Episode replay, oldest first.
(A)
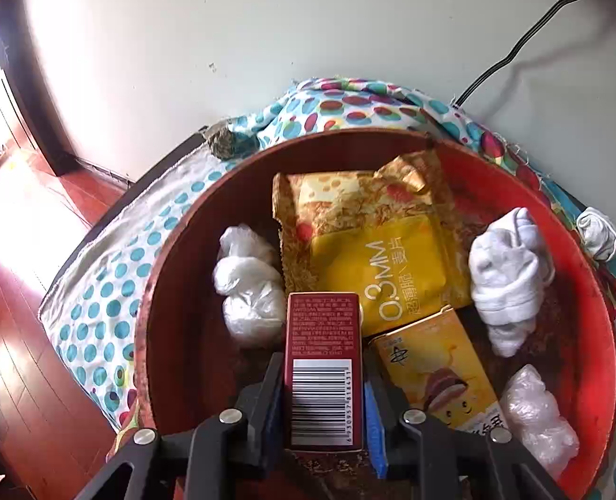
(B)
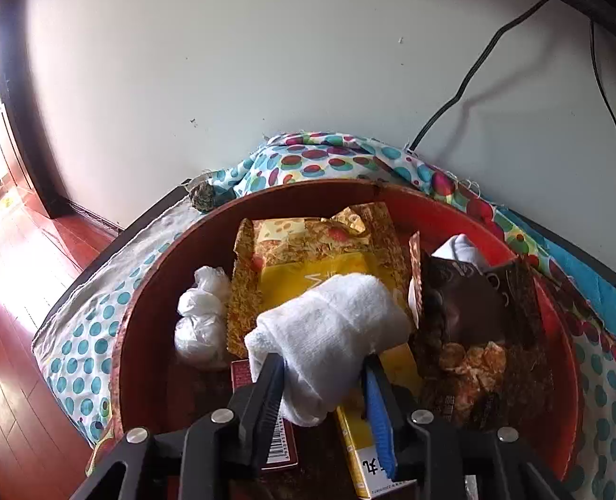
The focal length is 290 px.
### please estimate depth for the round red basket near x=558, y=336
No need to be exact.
Roughly 6 inches.

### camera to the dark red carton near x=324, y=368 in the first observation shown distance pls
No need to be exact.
4 inches, roughly.

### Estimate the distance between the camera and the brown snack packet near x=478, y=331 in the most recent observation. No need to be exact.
5 inches, roughly.

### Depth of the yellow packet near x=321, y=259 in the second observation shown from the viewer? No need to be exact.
Around 7 inches.

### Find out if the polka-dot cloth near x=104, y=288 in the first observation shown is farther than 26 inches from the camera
No

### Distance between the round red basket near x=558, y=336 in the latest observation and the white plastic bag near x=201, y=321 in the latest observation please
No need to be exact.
10 inches or so.

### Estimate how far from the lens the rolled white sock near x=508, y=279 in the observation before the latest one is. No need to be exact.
5 inches from the camera.

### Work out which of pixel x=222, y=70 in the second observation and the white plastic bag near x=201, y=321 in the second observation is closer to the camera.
It looks like the white plastic bag near x=201, y=321 in the second observation is nearer.

